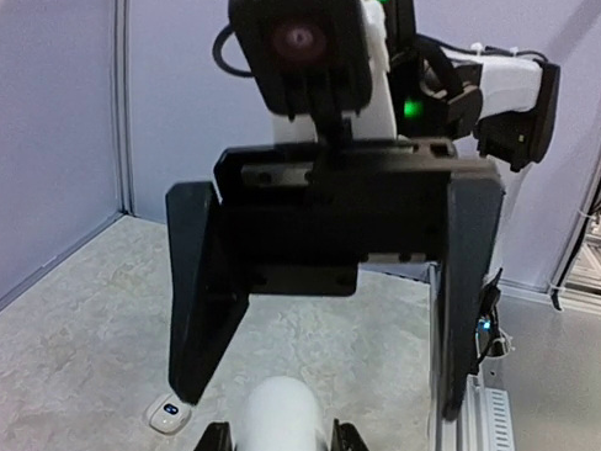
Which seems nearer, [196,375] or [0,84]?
[196,375]

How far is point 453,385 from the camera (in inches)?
4.35

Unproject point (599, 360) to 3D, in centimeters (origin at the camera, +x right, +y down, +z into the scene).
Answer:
(56.5, 25.1, 62.7)

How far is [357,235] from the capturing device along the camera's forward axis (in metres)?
0.173

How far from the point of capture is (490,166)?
0.143 metres

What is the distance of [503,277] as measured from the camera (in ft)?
2.754

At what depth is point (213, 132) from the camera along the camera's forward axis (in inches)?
33.78

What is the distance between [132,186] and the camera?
0.974 metres

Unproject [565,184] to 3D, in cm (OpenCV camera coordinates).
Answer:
(52.5, -8.1, 71.5)

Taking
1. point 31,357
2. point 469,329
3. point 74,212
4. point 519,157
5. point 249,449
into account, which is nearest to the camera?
point 249,449

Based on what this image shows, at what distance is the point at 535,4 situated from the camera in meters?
0.596

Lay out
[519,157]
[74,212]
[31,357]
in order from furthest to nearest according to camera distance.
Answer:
[74,212] → [31,357] → [519,157]

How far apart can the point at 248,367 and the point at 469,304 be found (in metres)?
0.506

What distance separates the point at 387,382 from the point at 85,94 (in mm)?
781

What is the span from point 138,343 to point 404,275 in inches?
20.88

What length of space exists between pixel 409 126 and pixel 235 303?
153mm

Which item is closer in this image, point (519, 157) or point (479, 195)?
point (479, 195)

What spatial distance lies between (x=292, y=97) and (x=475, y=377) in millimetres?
604

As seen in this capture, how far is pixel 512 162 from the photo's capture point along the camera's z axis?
17.88 inches

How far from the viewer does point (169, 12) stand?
765mm

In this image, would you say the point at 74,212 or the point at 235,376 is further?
the point at 74,212

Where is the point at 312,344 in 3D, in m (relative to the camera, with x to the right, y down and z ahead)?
(0.019, 0.184, 0.632)

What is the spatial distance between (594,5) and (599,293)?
65.0 centimetres
